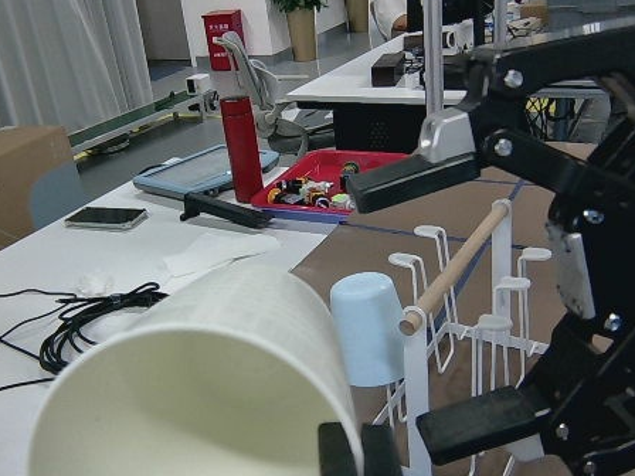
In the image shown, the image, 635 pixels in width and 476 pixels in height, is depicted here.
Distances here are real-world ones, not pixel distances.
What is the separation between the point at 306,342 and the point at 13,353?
939mm

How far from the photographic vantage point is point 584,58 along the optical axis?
0.181 m

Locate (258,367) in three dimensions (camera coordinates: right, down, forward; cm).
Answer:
(-1.9, 4.3, 21.6)

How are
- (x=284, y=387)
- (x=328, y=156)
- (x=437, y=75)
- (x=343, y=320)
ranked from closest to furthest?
(x=284, y=387) < (x=343, y=320) < (x=437, y=75) < (x=328, y=156)

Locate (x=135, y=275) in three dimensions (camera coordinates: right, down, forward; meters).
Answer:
(-0.319, 0.066, 1.150)

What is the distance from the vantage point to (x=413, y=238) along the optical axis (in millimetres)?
1008

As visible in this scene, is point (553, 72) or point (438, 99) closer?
point (553, 72)

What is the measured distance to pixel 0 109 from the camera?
3.744 m

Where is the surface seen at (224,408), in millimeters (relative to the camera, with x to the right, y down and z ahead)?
(-30, 55, 213)

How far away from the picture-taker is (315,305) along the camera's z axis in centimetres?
20.1

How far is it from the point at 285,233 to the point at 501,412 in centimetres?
102.8

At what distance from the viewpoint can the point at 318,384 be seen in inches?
5.54

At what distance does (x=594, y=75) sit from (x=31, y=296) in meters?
1.103

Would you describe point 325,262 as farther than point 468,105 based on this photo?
Yes

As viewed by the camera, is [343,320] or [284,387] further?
[343,320]

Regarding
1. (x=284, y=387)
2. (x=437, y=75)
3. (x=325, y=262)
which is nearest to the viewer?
(x=284, y=387)

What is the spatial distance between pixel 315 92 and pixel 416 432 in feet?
5.794

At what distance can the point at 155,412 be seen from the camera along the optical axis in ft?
0.643

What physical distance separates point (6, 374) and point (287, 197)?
0.610 meters

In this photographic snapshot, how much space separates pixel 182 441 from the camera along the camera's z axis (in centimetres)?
19.9

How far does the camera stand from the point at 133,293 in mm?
1056

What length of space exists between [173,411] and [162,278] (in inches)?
37.72

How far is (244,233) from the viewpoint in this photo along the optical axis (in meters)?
1.264
